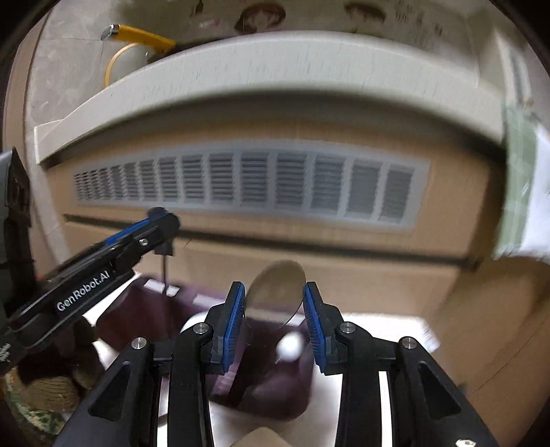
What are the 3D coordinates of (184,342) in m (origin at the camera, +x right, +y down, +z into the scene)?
(-0.032, 0.040, 0.065)

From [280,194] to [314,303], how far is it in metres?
0.143

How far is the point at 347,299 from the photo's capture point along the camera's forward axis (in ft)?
0.868

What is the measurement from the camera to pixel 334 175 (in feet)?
0.645

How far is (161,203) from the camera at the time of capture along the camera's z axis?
254 mm

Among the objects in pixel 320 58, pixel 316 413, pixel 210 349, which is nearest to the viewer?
pixel 210 349

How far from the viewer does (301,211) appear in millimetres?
221

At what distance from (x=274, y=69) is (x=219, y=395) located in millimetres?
250

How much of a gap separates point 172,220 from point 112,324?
0.380 feet

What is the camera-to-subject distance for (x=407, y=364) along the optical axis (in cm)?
5.1

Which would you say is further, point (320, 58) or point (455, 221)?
point (455, 221)

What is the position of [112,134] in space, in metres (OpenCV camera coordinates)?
(-0.240, -0.147, 0.220)

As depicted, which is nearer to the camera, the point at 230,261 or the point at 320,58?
the point at 320,58

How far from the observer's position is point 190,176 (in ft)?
0.748

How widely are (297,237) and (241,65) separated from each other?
0.188 meters

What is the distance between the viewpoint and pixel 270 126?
0.187 meters

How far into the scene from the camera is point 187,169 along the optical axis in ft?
0.736
